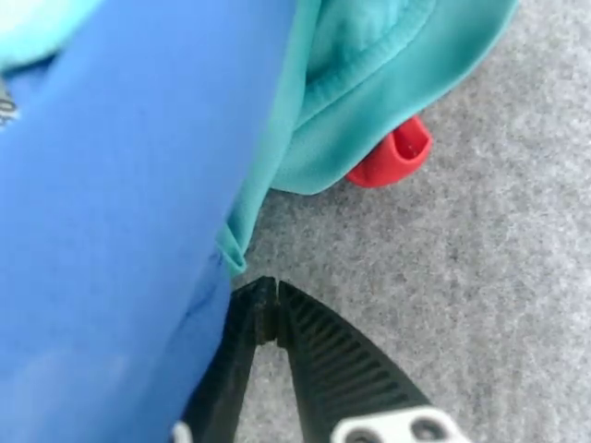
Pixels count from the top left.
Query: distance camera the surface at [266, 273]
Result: 5.4 in
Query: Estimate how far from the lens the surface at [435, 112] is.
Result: 5.7 in
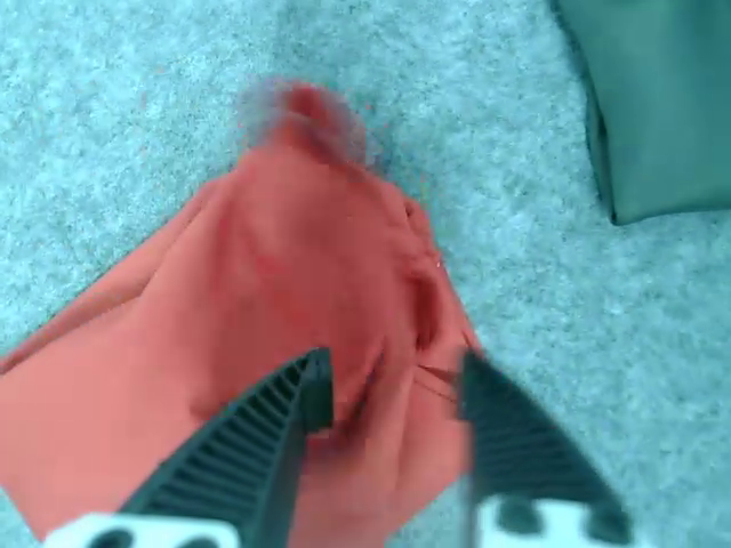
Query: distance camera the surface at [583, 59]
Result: 7.6 in
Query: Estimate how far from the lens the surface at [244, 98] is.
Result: 7.7 in
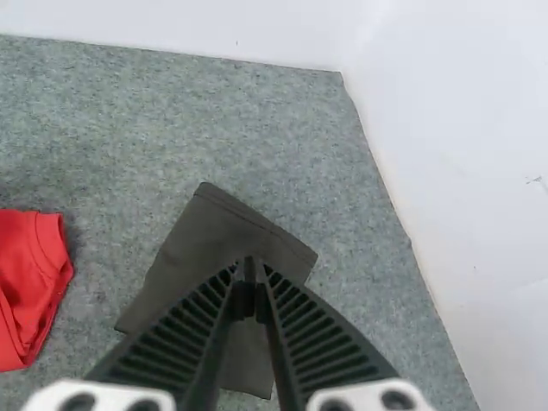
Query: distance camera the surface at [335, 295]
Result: 17.8 in
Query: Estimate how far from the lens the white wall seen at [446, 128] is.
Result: 18.2 in
